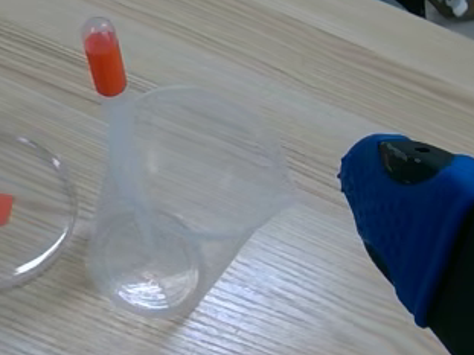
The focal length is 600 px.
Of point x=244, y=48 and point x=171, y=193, point x=244, y=48 is lower.
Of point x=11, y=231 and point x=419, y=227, point x=11, y=231 is lower.
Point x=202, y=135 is 8.7 centimeters above the table.
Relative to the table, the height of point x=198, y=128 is 8.8 centimeters.
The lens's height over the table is 28.1 centimeters.
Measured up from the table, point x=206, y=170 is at 8.4 centimeters.
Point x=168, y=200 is 8.5 centimeters above the table.
